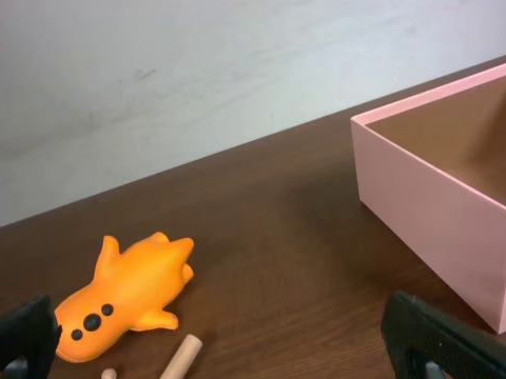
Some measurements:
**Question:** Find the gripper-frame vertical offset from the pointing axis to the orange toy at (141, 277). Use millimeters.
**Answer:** The gripper's vertical error to the orange toy at (141, 277), expressed in its own frame, is 135 millimeters down.

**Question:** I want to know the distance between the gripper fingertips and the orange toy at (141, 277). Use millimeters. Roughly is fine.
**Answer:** The gap from the gripper tips to the orange toy at (141, 277) is around 231 millimeters.

